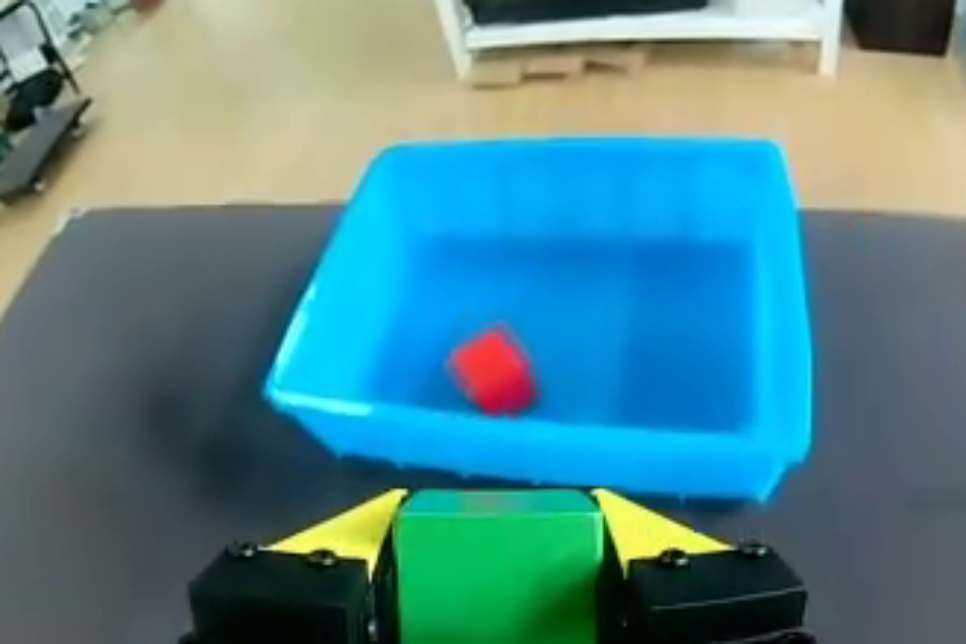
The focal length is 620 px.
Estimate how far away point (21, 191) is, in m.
2.095
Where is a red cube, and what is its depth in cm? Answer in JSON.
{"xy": [493, 373], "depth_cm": 28.8}
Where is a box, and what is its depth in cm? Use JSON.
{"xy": [712, 440], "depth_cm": 20.8}
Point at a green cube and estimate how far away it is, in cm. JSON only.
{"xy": [499, 592], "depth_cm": 8.5}
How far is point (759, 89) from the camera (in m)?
1.572
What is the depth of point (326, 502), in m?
0.299
